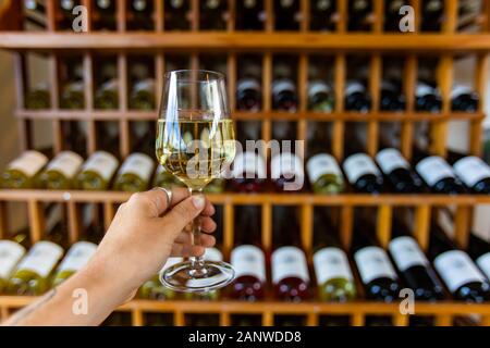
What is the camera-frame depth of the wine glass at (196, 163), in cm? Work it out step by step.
Opposite edges: (195, 69), (195, 292)
True size across the line of sight ≈ 24.6 cm
Apparent size = 292 − 69 = 223 px
Focal length ≈ 420 px
Distance from the camera = focal length × true size ÷ apparent size = 420 × 24.6 ÷ 223 = 46.3 cm
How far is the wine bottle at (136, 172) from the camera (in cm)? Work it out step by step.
Opposite edges: (141, 153), (128, 192)
True size across the line of sight ≈ 9.8 cm
Apparent size = √((141 − 128)² + (192 − 153)²) = 41 px
Distance from the camera = focal length × true size ÷ apparent size = 420 × 9.8 ÷ 41 = 100.4 cm
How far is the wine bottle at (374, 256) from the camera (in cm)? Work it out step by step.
Opposite edges: (357, 217), (386, 301)
True size across the line of sight ≈ 19.6 cm
Apparent size = √((386 − 357)² + (301 − 217)²) = 89 px
Distance from the camera = focal length × true size ÷ apparent size = 420 × 19.6 ÷ 89 = 92.5 cm
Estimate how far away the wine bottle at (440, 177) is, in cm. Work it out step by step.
Opposite edges: (425, 157), (454, 194)
True size across the line of sight ≈ 10.7 cm
Apparent size = √((454 − 425)² + (194 − 157)²) = 47 px
Distance from the camera = focal length × true size ÷ apparent size = 420 × 10.7 ÷ 47 = 95.6 cm
